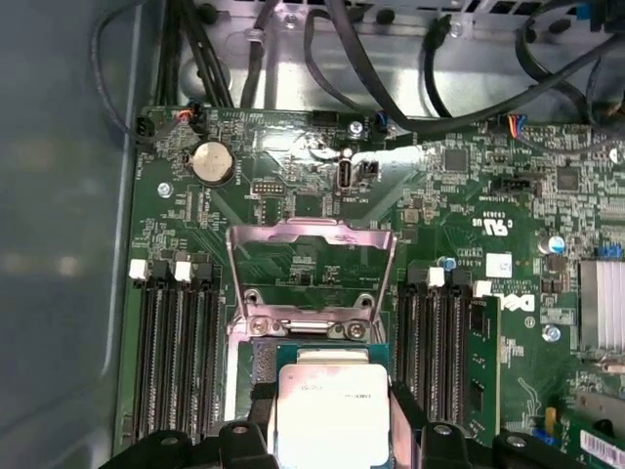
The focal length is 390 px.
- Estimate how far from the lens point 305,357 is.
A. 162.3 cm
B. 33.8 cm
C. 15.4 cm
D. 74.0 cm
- C.
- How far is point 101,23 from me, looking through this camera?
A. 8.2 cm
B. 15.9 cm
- B.
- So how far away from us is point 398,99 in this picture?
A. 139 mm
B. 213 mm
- B.
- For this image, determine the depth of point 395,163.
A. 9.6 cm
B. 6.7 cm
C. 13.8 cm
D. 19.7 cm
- D.
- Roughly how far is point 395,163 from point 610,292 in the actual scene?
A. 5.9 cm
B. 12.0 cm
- B.
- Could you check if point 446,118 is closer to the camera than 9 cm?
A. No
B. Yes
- A.
